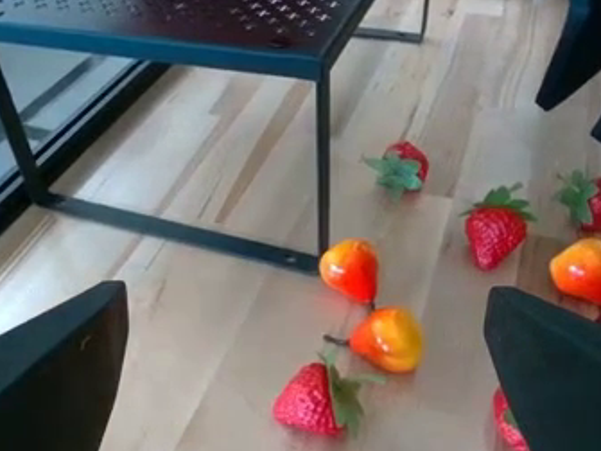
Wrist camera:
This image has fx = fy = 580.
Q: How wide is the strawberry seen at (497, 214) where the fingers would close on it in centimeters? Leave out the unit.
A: 3.7
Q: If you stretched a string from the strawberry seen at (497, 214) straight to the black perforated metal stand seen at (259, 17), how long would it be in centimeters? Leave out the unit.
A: 17.0
